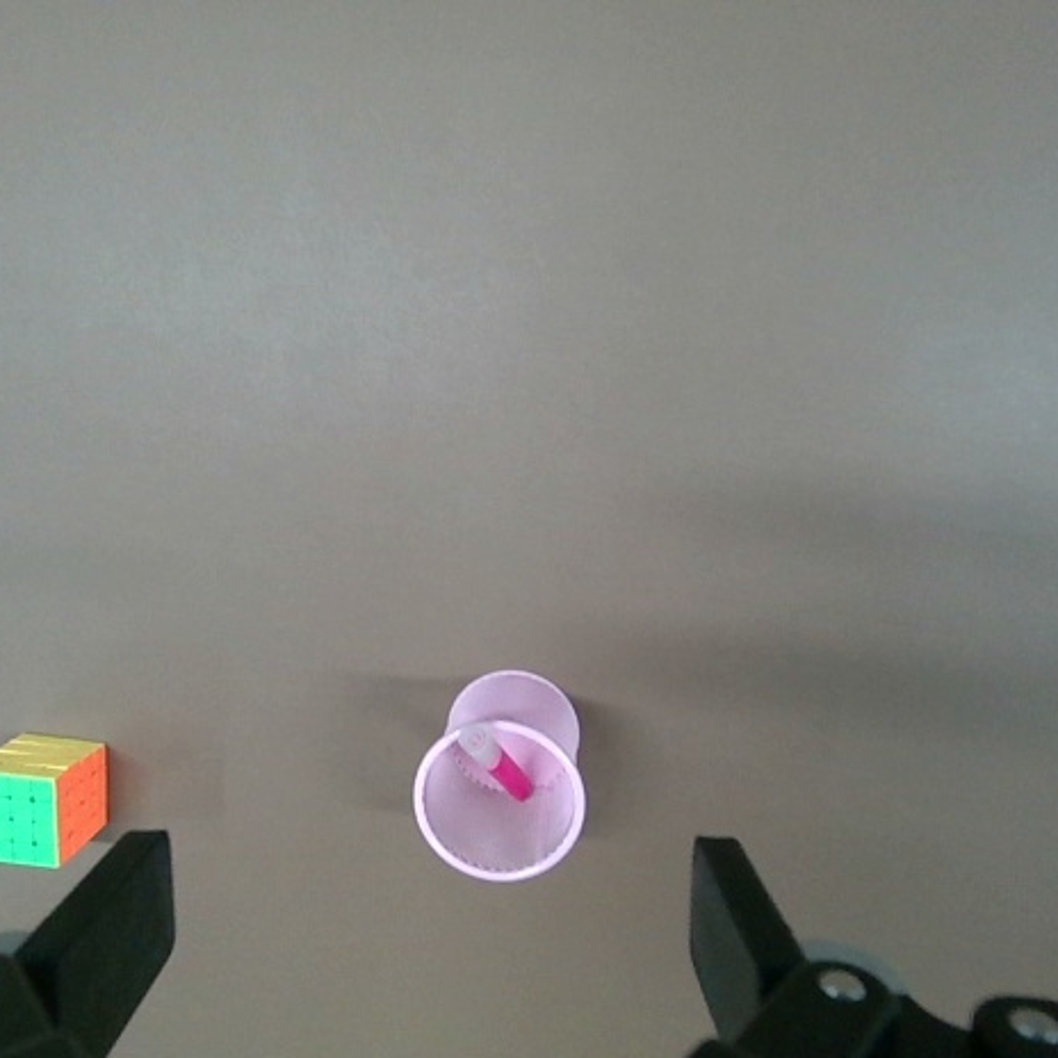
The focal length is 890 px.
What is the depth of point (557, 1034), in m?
0.594
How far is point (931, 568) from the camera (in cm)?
51.4
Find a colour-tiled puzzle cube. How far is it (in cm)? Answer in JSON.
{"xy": [37, 799], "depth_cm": 53.6}
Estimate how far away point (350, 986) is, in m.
0.604
